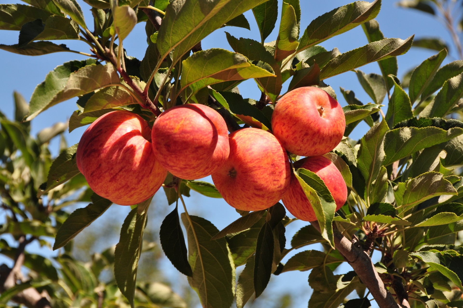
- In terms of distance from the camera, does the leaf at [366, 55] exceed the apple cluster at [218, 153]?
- Yes.
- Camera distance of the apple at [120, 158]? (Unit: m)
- 0.41 m.
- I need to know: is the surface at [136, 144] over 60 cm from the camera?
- No.
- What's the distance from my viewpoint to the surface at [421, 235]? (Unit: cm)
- 56 cm.
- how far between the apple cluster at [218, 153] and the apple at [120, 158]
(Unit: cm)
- 7 cm.
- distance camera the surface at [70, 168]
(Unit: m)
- 0.51 m.
